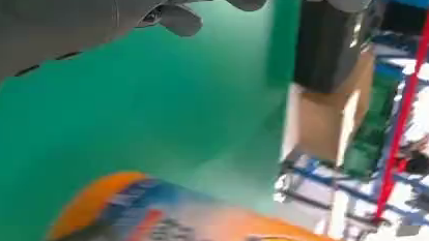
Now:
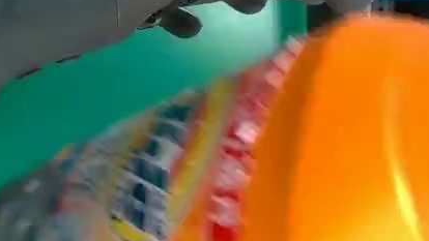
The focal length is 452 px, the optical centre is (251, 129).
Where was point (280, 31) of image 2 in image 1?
[270, 29]
